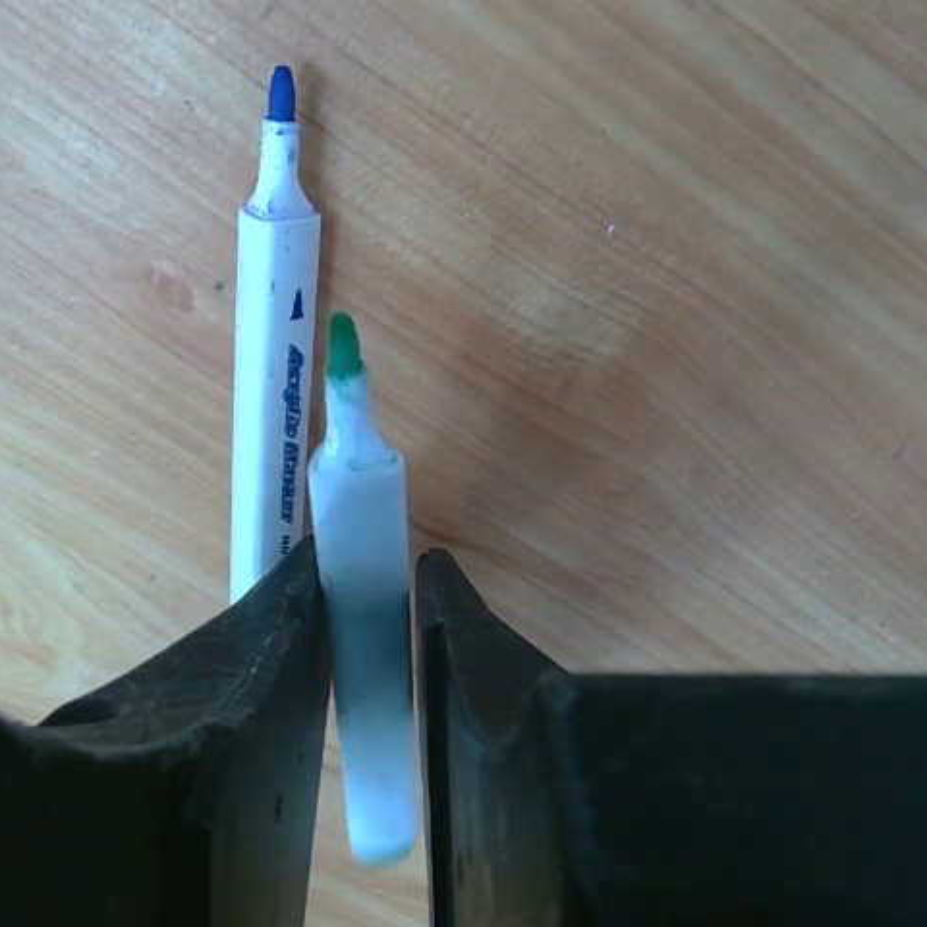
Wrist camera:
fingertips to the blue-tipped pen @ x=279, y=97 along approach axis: 34 millimetres
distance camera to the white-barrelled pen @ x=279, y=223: 122 millimetres
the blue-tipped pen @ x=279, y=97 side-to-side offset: 12 millimetres left
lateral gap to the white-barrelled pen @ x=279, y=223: 13 millimetres left
